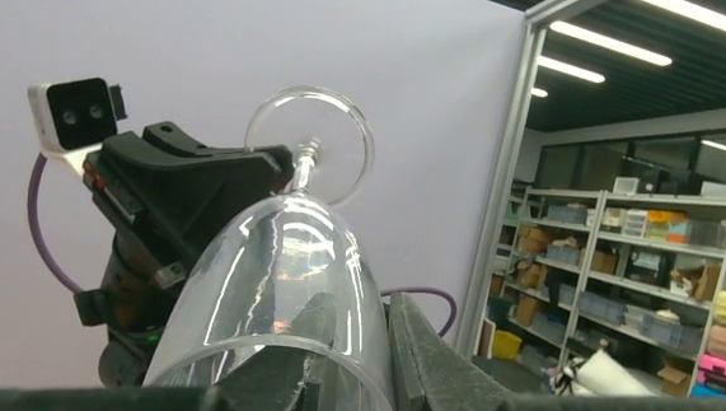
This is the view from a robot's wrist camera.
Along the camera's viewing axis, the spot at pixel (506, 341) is 217.4 inches out.
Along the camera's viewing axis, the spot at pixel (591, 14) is 145.3 inches out.
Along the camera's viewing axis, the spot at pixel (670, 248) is 164.4 inches out.
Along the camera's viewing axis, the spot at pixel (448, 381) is 3.2 inches out.
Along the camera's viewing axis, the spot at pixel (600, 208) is 197.7 inches out.
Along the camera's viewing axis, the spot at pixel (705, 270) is 158.9 inches out.
